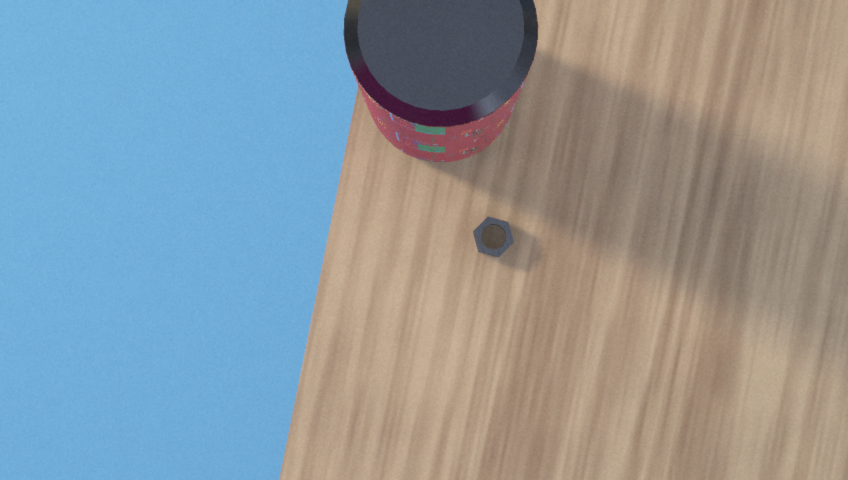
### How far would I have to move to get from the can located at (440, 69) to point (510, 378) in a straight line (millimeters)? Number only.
164

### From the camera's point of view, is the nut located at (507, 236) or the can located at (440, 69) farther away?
nut

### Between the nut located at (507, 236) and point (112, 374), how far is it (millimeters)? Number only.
779

